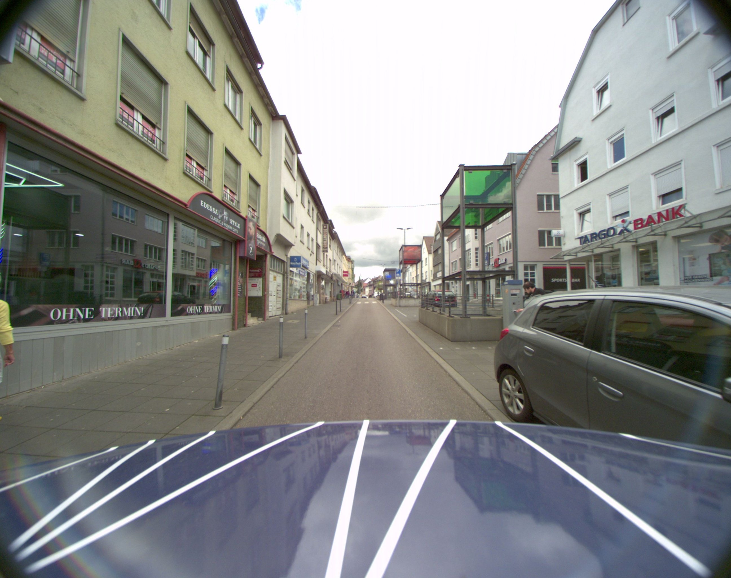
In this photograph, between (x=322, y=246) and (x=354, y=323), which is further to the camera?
(x=322, y=246)

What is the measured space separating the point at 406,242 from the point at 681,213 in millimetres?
19945

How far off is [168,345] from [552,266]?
2518cm

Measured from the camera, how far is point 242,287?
9.63 metres

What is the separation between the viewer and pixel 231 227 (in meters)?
8.15

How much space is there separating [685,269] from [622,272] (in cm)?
228

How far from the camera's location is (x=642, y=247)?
11.7 meters

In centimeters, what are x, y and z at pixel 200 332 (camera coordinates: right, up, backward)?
(-467, -112, -721)

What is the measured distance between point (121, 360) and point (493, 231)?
27726mm

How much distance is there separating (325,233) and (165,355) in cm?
2231

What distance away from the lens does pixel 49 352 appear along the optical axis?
3780mm

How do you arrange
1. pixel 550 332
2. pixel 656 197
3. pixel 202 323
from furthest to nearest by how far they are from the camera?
pixel 656 197
pixel 202 323
pixel 550 332

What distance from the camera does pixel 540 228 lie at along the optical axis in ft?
69.2

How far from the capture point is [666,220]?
9.93 metres

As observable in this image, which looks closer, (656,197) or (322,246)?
(656,197)

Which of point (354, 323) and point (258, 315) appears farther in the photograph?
point (354, 323)

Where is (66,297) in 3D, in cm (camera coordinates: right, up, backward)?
(-494, -10, -423)

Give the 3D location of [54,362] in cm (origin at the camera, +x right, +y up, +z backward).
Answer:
(-468, -106, -384)

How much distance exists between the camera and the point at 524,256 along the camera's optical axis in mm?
21012

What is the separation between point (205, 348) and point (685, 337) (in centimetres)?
816

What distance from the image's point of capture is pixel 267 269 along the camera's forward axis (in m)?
11.8

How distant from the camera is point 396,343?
7.98m

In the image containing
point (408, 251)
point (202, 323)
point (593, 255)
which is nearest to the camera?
point (202, 323)
